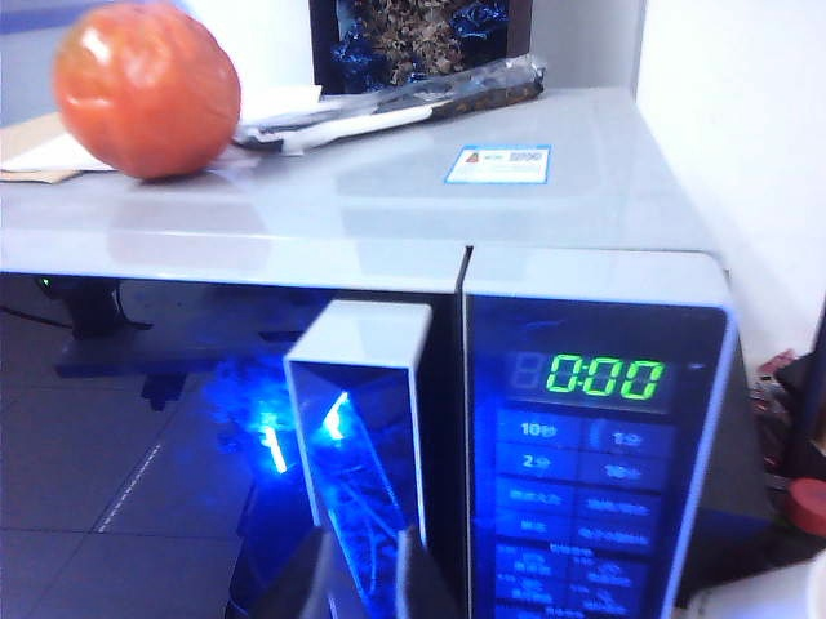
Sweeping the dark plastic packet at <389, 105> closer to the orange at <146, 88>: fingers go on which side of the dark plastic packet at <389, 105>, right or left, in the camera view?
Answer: Right.
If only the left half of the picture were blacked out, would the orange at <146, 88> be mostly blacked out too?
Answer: Yes.
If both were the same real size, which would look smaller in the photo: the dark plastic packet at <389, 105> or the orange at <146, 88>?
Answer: The dark plastic packet.
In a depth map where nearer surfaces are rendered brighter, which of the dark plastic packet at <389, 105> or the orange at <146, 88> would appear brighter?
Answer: The orange.
